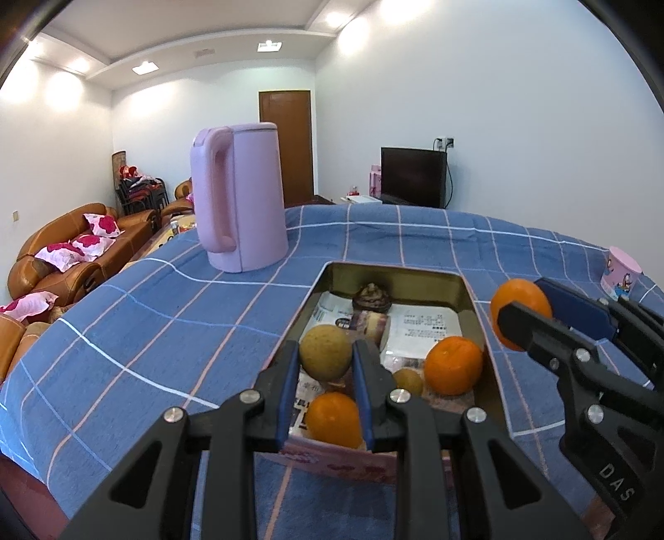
Query: If they were exactly equal in size, which would fill less of the frame: the lilac kettle or the small tan round fruit at x=326, y=351?
Result: the lilac kettle
Query: If a depth cutoff kept only the closer of the lilac kettle and the small tan round fruit at x=326, y=351, would the lilac kettle be cut out?
Result: yes
Query: If the length of the lilac kettle is found by multiplying the length of the small tan round fruit at x=326, y=351 by some factor, would a factor bigger than 1 be wrong?
Result: no
Query: Would a photo of the small tan round fruit at x=326, y=351 taken from the same distance as one of the lilac kettle show it smaller?
Result: yes
Query: Reading the photo row by row from the bottom, which of the lilac kettle or the small tan round fruit at x=326, y=351 would you reach first?
Result: the small tan round fruit
